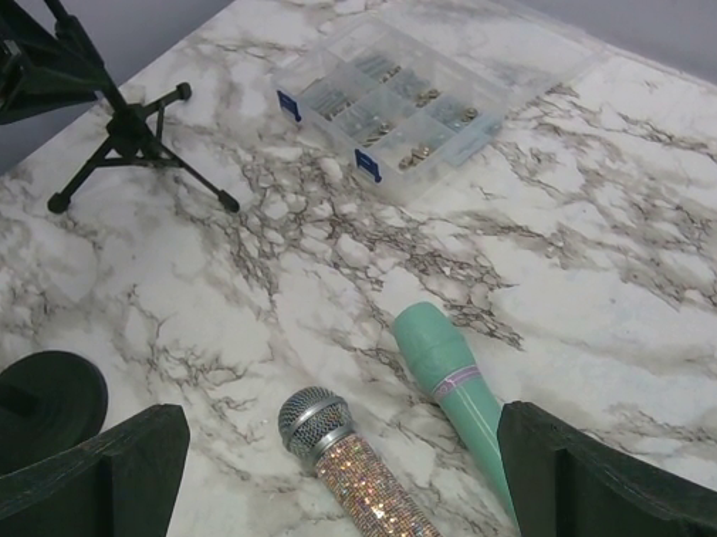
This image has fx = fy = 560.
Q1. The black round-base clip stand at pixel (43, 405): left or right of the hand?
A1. left

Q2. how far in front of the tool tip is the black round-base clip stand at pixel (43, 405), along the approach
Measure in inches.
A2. 6.5

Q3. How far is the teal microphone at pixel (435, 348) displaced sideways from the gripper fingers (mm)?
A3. right 56

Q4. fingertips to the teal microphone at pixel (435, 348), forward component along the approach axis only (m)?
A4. 0.163

